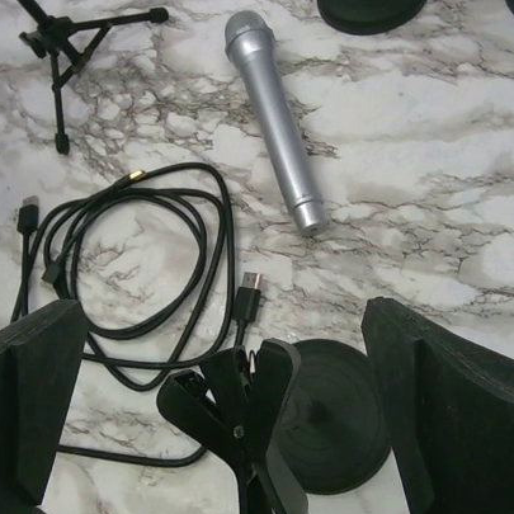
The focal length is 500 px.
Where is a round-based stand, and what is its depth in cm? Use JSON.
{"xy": [331, 437], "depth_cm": 35.1}
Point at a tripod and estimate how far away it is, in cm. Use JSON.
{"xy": [50, 41], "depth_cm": 51.1}
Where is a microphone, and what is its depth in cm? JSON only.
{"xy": [249, 39], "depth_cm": 46.1}
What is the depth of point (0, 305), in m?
0.49
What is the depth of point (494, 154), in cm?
40.3
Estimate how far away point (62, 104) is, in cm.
56.4
